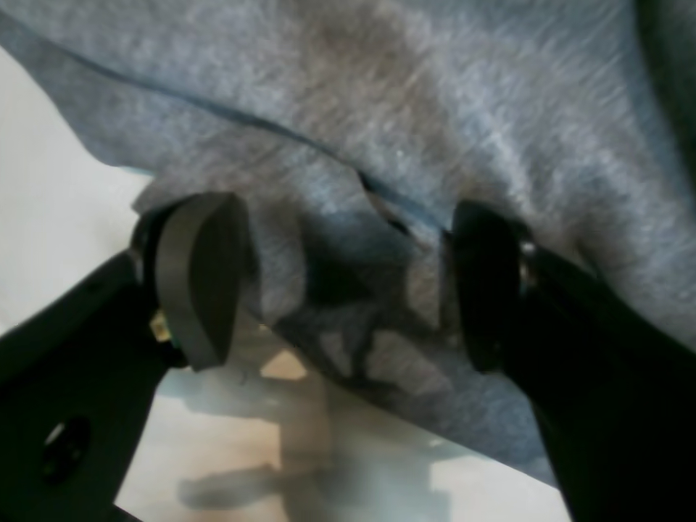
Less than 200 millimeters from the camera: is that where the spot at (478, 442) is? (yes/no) Yes
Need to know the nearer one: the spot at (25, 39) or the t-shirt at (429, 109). That would be the t-shirt at (429, 109).
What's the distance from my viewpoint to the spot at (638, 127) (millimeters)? 105 millimeters or so.
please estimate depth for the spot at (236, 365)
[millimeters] Roughly 168 millimeters.
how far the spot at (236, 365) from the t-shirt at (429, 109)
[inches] Estimated: 4.9 inches.
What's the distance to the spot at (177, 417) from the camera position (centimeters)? The camera is 18.0 centimeters from the spot at (177, 417).
